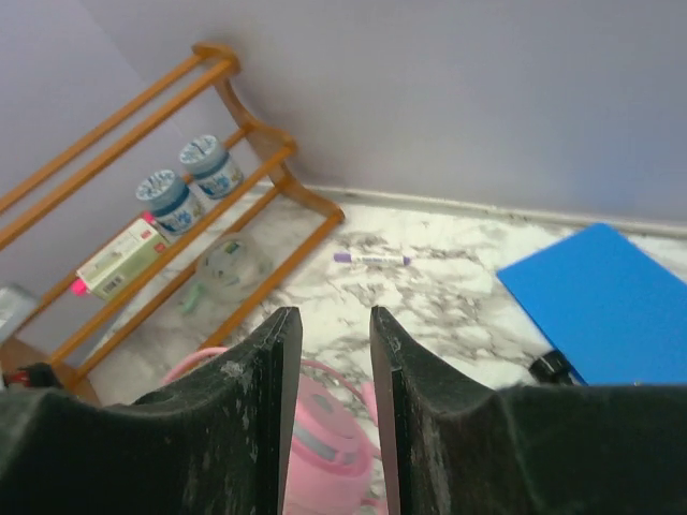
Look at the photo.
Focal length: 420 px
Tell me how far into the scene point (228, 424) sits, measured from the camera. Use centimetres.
Approx. 7.3 cm
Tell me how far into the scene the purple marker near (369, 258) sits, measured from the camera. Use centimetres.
Approx. 65.9 cm
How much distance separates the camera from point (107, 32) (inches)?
Approx. 27.3 in
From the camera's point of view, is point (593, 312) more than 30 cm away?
Yes
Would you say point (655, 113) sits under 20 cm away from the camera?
No
